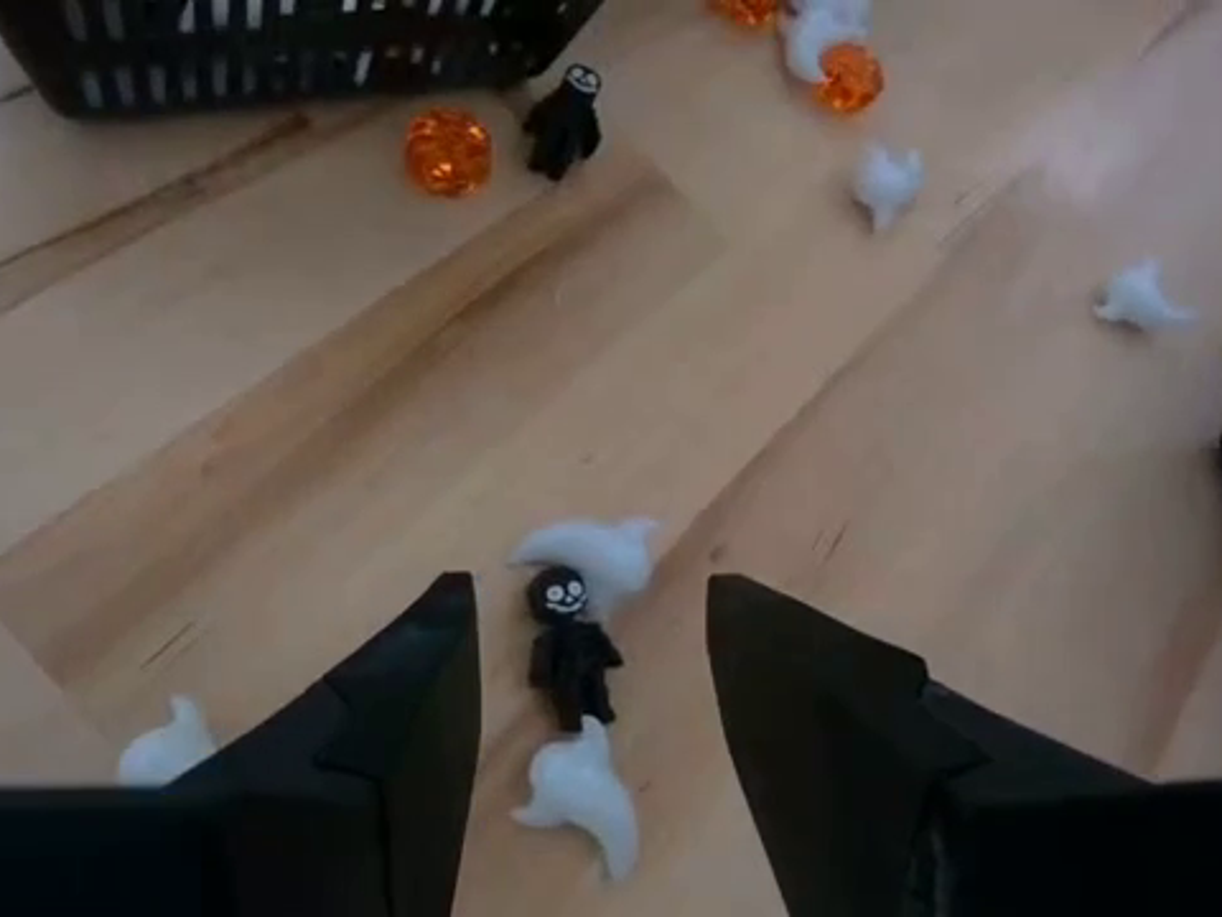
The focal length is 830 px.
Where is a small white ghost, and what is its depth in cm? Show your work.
Pixel: (581, 793)
Edges: (536, 757), (634, 817)
Size in the image = √((634 - 536)² + (817 - 757)²) = 115 px
Physical size ≈ 2.4 cm
Distance = focal length · physical size / size in the image = 830 · 2.4 / 115 = 17.3 cm
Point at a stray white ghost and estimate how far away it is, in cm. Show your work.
Pixel: (1134, 304)
Edges: (1115, 274), (1155, 327)
Size in the image = √((1155 - 1115)² + (327 - 274)²) = 66 px
Physical size ≈ 2.3 cm
Distance = focal length · physical size / size in the image = 830 · 2.3 / 66 = 28.9 cm
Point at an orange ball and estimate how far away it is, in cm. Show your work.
Pixel: (444, 151)
Edges: (406, 152), (490, 152)
Size in the image = 490 - 406 = 84 px
Physical size ≈ 2.2 cm
Distance = focal length · physical size / size in the image = 830 · 2.2 / 84 = 21.7 cm
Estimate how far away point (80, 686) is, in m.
0.156
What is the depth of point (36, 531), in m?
0.163
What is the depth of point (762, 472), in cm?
21.9
